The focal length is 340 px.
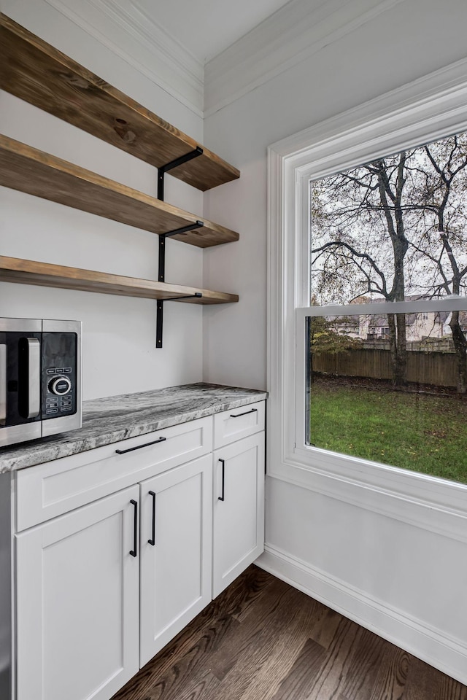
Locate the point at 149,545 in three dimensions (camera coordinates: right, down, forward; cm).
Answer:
(-29, 68, 118)

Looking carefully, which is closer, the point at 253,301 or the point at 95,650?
the point at 95,650

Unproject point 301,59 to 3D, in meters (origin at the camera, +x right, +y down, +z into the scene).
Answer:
(0.33, -1.39, 1.63)

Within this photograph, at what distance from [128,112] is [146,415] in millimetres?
1185

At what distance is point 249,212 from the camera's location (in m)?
1.86

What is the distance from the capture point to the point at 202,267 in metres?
2.08

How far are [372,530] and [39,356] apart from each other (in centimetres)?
146

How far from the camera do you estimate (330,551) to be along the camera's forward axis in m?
1.59

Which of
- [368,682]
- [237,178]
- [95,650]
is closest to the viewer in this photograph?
[95,650]

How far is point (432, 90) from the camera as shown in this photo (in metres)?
1.27

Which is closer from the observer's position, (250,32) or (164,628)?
(164,628)

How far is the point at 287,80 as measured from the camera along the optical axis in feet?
5.53

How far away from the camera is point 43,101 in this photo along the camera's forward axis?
1.31m

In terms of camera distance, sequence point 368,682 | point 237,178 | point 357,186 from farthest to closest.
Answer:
point 237,178
point 357,186
point 368,682

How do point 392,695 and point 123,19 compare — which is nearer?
point 392,695

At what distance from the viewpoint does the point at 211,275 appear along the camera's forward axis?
204 cm

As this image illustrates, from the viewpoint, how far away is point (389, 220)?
1485 mm

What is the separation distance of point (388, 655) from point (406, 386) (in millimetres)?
1049

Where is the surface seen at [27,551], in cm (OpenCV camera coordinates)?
(-53, 51, 87)

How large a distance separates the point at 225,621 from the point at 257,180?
2.11 meters

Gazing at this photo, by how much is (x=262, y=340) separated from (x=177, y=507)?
90 cm

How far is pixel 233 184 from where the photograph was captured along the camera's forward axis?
1.93 meters

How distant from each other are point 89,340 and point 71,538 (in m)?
0.82
